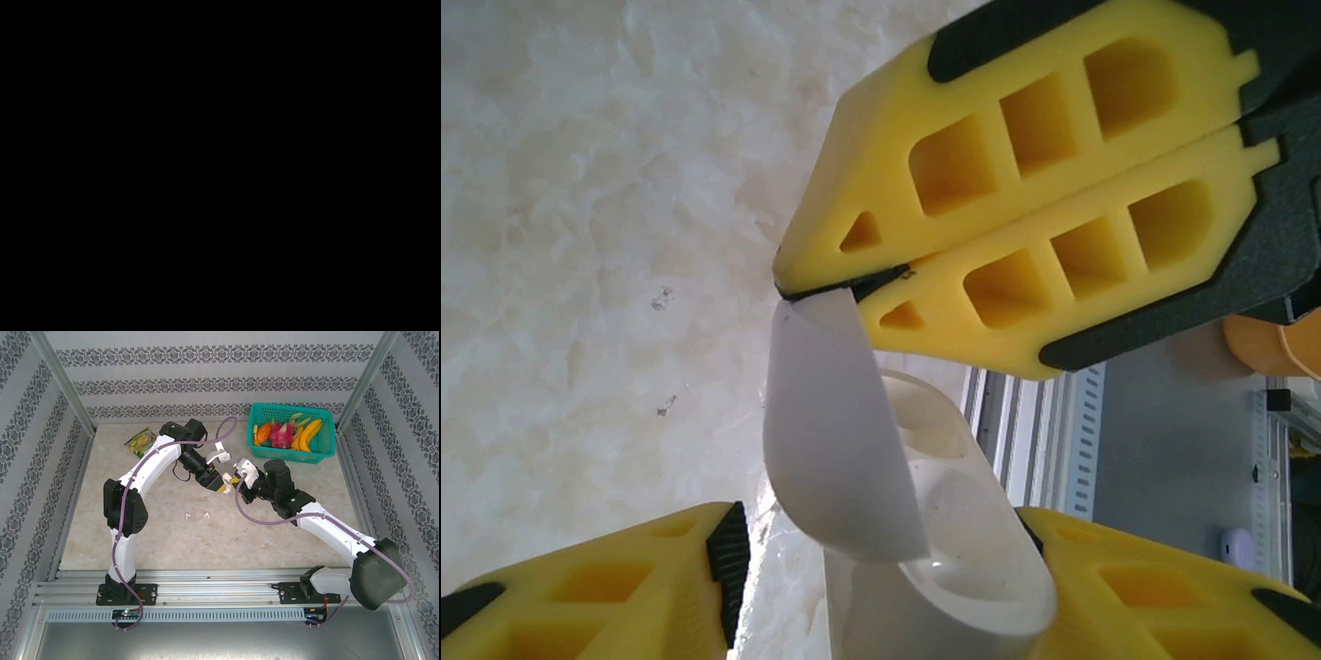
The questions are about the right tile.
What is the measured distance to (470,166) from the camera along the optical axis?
9.12 inches

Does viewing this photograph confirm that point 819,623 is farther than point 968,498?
Yes

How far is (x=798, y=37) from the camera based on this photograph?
1.127 ft

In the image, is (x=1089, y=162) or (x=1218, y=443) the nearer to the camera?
(x=1089, y=162)

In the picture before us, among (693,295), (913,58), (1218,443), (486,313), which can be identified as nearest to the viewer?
(913,58)

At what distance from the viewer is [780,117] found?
0.328 metres

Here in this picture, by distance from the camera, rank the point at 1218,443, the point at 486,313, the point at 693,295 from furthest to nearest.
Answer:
the point at 1218,443, the point at 693,295, the point at 486,313

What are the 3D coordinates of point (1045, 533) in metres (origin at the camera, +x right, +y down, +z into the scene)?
(0.025, 0.028, 0.077)

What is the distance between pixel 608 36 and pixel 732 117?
0.071 meters

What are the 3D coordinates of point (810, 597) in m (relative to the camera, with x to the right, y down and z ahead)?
(-0.034, 0.145, 0.298)

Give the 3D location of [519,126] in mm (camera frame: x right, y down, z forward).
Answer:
(-161, -95, 245)

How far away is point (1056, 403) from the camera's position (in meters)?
0.449

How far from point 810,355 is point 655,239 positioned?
0.778 ft

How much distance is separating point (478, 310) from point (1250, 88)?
0.268 metres

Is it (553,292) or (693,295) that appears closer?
(553,292)

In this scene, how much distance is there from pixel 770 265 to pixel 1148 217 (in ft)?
0.826

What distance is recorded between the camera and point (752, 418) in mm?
292

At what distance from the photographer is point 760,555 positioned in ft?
0.936

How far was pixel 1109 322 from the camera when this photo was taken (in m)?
0.079

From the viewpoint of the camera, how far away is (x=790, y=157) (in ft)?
1.079

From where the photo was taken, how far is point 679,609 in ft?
0.215

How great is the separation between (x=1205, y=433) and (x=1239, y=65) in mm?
642
